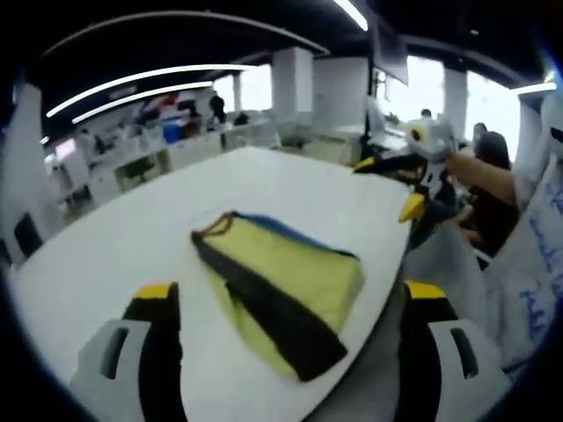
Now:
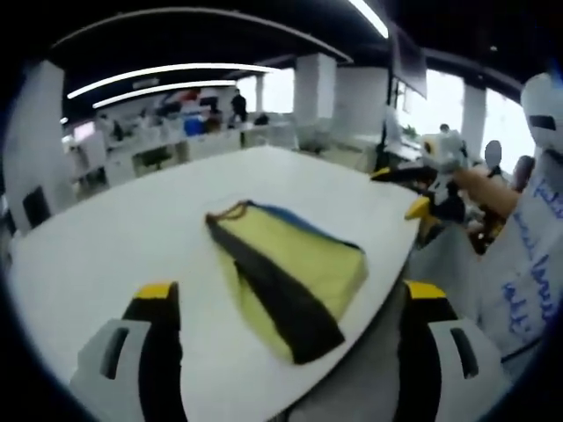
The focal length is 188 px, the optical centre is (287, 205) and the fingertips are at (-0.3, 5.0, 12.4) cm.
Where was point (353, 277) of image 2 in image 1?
[349, 287]
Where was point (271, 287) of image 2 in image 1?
[267, 308]
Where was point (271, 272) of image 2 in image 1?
[265, 291]
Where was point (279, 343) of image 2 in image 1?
[282, 363]
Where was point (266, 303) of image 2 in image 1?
[264, 326]
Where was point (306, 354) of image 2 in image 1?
[310, 371]
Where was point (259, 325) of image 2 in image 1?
[259, 347]
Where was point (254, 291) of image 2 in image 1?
[250, 312]
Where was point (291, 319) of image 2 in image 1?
[291, 339]
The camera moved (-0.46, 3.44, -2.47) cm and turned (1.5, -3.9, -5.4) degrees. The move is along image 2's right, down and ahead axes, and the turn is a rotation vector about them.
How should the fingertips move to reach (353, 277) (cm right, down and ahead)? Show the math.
In image 1: (349, 287)
Lens distortion: too large to triangulate
Depth by eye ~ 32.3 cm
Right of the camera ~ 12.5 cm
Down from the camera ~ 13.7 cm
Offset = (right, down, depth) - fingertips = (12.5, 13.7, 32.3) - (-0.3, 5.0, 12.4) = (12.8, 8.7, 19.9) cm
If I closed now, would that point be between the fingertips? no
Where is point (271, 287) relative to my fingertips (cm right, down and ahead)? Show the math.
In image 1: (267, 308)
Lens distortion: too large to triangulate
Depth by eye ~ 31.2 cm
Right of the camera ~ -2.9 cm
Down from the camera ~ 14.6 cm
Offset = (right, down, depth) - fingertips = (-2.9, 14.6, 31.2) - (-0.3, 5.0, 12.4) = (-2.6, 9.6, 18.8) cm
If I closed now, would that point be between the fingertips? no
